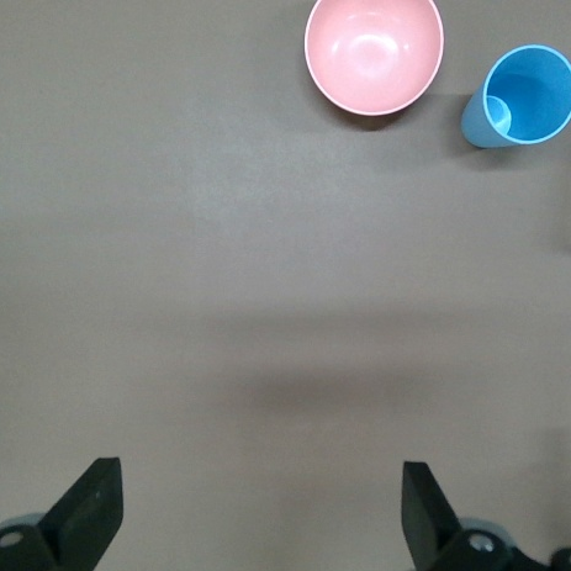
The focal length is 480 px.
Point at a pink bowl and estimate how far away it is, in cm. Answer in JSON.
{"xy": [373, 49], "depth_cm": 50.5}
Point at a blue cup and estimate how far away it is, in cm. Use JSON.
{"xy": [523, 104], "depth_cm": 49.3}
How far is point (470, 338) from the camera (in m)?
0.56
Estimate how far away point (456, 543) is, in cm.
10.5
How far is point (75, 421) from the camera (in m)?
0.58
